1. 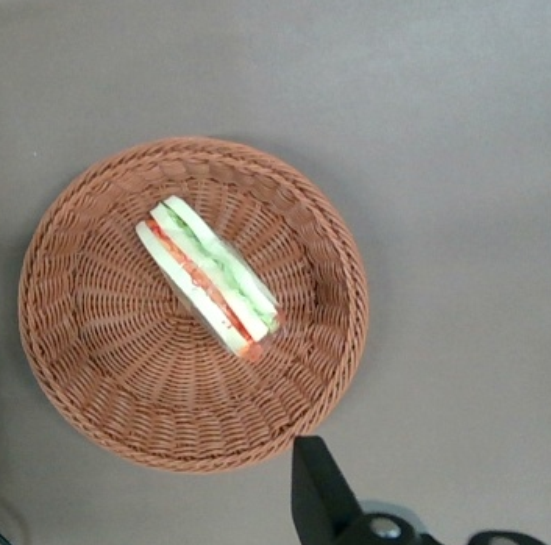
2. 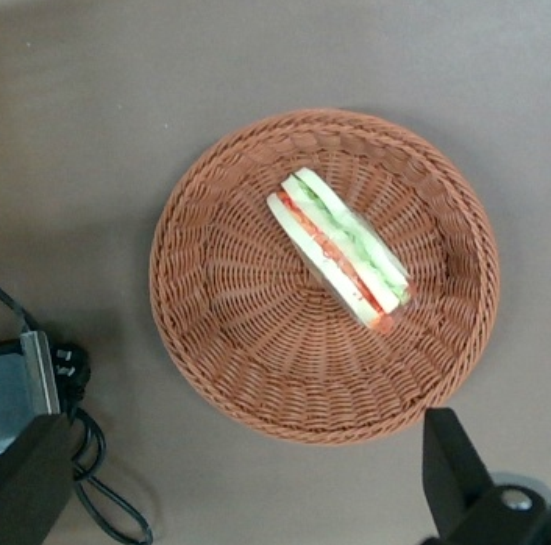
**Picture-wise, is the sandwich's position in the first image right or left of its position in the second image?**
left

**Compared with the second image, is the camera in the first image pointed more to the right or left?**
right

